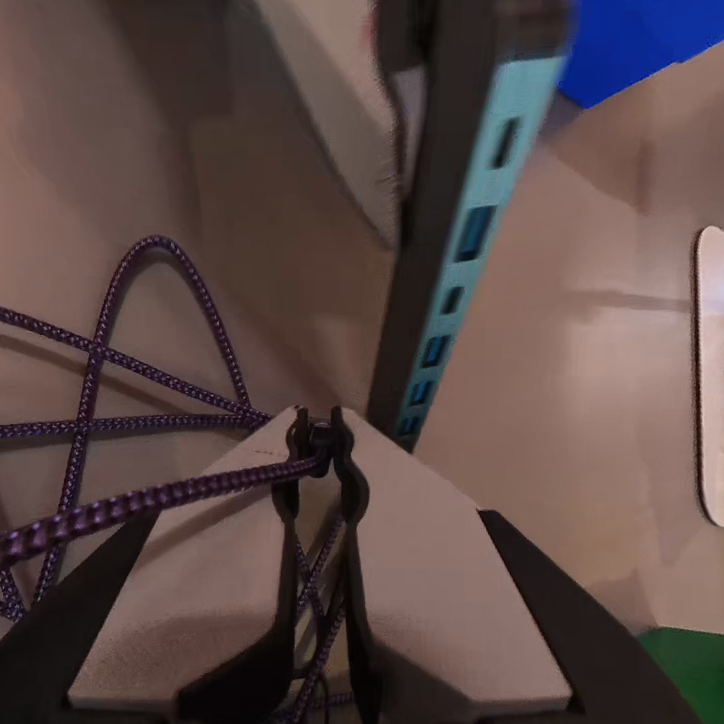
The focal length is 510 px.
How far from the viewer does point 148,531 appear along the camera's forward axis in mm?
82

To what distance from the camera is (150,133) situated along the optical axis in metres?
0.194

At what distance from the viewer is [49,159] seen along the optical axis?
172mm

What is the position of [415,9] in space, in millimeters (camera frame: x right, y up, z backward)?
(10, 75, -133)

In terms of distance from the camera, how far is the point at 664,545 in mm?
340

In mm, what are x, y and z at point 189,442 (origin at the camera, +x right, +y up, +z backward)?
(-62, -30, -175)

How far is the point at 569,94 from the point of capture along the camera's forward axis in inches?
13.85

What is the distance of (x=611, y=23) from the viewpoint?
30.5cm

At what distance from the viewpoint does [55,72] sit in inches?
7.08

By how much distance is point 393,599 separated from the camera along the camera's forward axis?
0.236ft

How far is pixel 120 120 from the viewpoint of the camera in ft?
0.620

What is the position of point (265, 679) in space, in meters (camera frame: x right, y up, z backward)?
(-0.013, -0.044, -0.063)

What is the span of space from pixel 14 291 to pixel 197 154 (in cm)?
8.4
